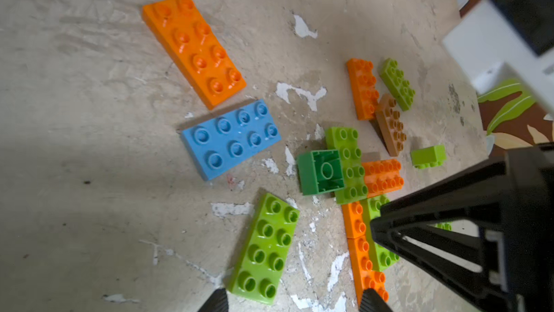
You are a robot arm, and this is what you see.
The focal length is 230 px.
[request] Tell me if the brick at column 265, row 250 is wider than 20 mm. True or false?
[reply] True.
